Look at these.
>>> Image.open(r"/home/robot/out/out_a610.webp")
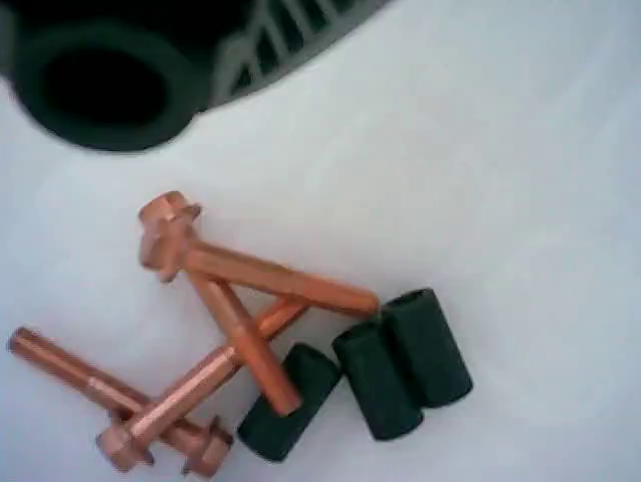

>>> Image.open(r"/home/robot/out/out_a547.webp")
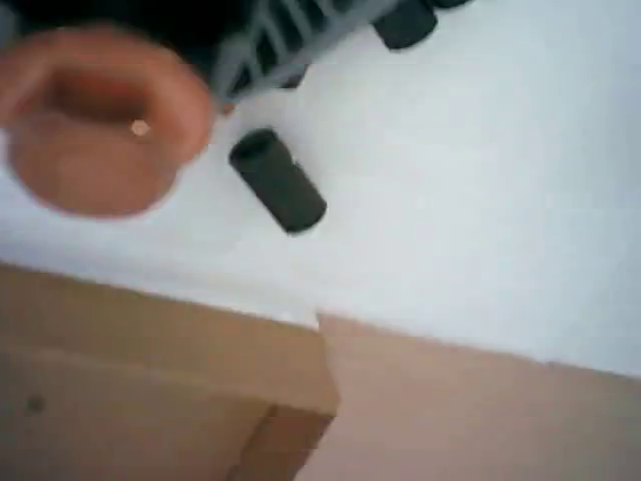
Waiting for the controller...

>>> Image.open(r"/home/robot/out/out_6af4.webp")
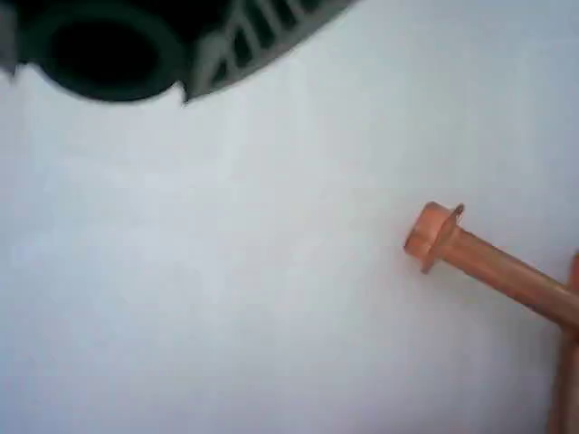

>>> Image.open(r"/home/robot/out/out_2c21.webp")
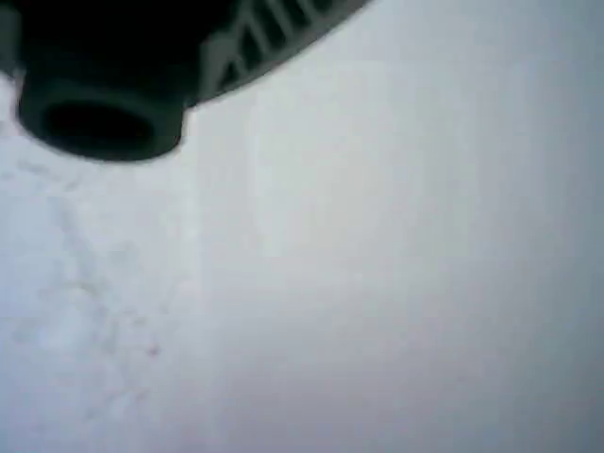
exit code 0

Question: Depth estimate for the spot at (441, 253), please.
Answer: It's 9.3 inches away.

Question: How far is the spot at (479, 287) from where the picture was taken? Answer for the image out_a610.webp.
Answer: Around 11.7 inches.

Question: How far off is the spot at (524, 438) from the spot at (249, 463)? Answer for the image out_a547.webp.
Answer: They're about 6.0 inches apart.

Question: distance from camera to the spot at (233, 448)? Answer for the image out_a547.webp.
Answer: That's 10.5 inches.

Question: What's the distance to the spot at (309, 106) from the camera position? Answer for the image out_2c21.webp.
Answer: It's about 8.8 inches away.

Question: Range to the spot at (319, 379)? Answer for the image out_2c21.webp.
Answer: Around 9.7 inches.

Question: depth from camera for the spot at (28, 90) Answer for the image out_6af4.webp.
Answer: Around 9.2 inches.

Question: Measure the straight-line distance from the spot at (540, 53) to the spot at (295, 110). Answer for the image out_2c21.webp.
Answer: About 5.1 inches apart.

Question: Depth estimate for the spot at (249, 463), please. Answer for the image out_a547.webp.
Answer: About 10.2 inches.

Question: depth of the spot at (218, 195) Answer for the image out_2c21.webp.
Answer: Roughly 9.0 inches from the viewpoint.

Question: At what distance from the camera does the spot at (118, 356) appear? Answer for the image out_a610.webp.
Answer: 10.7 inches, roughly.

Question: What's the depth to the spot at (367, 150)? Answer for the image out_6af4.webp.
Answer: Depth: 9.3 inches.

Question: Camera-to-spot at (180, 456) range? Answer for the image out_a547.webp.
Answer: 10.5 inches.

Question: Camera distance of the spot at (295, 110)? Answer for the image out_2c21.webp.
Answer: The camera is 8.8 inches from the spot at (295, 110).

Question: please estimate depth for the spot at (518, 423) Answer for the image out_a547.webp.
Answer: 10.0 inches from the camera.

